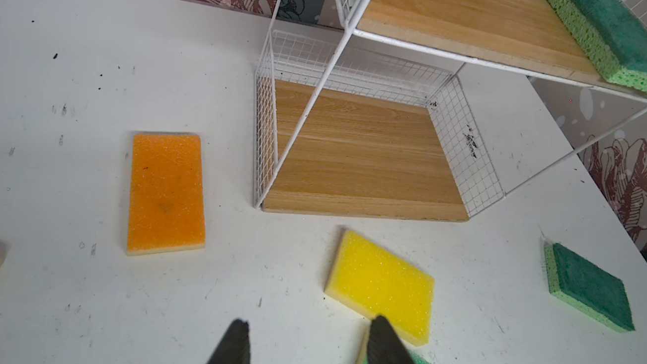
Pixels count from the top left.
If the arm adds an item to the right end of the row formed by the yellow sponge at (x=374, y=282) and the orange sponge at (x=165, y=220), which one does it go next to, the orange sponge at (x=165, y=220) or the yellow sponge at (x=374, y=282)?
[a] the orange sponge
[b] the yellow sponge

[b]

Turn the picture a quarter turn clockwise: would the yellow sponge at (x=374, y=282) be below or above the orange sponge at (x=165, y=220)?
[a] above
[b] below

[b]

